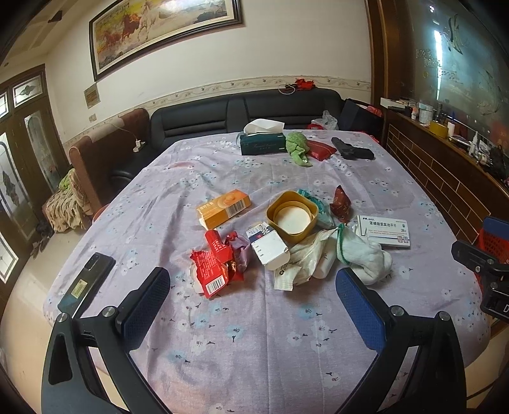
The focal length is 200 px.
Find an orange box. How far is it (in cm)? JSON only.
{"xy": [212, 213], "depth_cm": 35.9}
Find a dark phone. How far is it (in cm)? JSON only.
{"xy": [91, 270], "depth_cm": 27.2}
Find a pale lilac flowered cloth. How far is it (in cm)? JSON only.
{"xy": [257, 348], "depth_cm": 18.9}
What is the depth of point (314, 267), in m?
0.23
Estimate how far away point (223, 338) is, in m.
0.20
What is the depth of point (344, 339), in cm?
18.2
